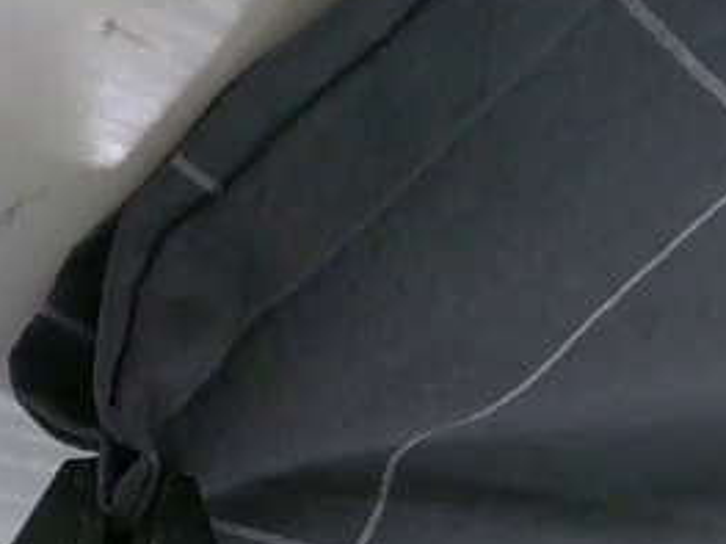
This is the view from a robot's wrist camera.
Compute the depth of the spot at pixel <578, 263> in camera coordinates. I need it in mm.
around 161 mm
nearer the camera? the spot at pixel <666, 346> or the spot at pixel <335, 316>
the spot at pixel <335, 316>
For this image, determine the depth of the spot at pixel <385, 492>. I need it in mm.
around 181 mm
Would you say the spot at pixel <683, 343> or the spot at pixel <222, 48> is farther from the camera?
the spot at pixel <683, 343>
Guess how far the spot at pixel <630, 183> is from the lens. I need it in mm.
around 157 mm
